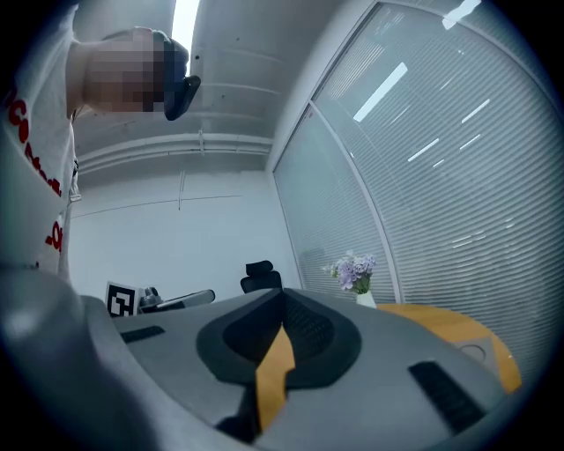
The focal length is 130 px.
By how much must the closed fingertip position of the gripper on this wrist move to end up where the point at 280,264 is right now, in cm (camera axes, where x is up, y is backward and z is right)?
(-48.2, -162.4, -1.5)

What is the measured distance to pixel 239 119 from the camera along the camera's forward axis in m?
1.851

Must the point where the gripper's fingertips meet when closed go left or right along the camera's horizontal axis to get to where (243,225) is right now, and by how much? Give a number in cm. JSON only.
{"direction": "left", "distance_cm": 51.3}

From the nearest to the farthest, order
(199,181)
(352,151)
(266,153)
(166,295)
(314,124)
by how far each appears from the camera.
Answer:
(352,151) < (314,124) < (166,295) < (199,181) < (266,153)

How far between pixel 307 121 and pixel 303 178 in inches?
21.76

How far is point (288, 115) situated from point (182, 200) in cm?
174.2

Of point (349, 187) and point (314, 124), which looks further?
point (314, 124)

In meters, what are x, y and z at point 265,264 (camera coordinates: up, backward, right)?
(-0.502, -1.618, -0.207)

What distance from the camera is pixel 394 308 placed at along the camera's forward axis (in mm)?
476

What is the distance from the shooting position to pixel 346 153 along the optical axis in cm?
77.1

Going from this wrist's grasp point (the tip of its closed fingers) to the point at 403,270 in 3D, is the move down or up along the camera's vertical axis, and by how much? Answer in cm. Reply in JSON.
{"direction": "down", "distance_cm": 19.0}

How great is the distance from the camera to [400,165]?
0.496 m

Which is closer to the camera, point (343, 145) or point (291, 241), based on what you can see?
point (343, 145)

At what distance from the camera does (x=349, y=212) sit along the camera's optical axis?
842 millimetres

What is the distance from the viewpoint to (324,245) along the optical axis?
43.36 inches

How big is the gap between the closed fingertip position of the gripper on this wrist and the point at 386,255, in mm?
756

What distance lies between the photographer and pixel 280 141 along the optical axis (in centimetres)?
157.6

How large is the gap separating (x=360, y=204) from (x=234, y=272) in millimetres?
1481

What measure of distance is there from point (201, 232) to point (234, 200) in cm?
64.4

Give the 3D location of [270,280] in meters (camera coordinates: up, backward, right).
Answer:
(-0.686, -1.557, -0.138)

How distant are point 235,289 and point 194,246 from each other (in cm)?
72.8

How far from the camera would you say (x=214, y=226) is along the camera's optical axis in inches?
63.63

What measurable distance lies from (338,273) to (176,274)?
1.731 meters

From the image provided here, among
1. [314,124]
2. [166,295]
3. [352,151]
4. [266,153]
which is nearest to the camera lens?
[352,151]

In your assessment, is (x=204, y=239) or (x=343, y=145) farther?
(x=204, y=239)

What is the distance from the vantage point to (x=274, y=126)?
1.664 m

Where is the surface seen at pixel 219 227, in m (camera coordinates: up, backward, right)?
(-0.041, -1.637, -0.808)
